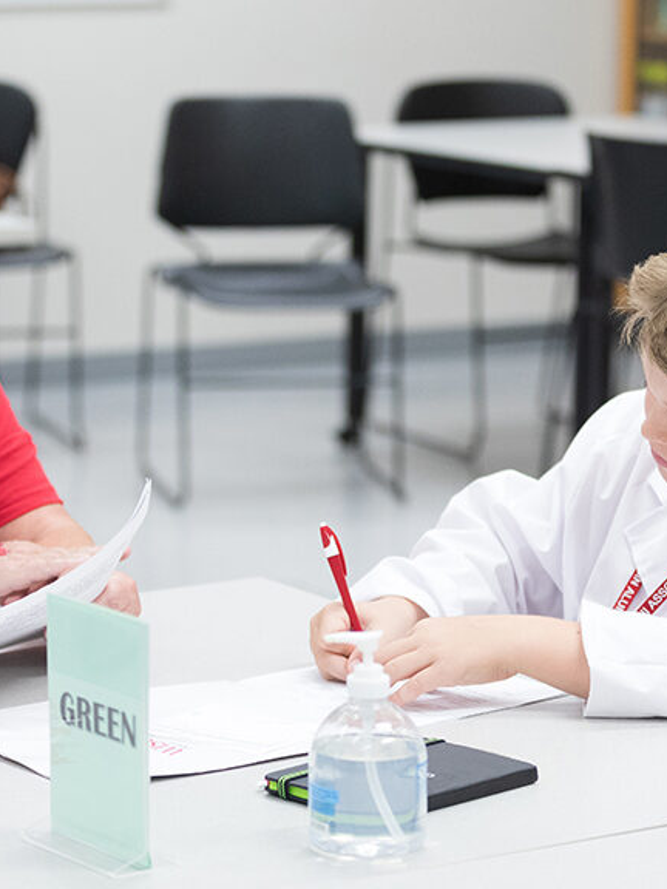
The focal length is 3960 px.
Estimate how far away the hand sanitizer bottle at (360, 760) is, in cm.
292.9
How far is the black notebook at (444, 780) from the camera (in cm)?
307.1
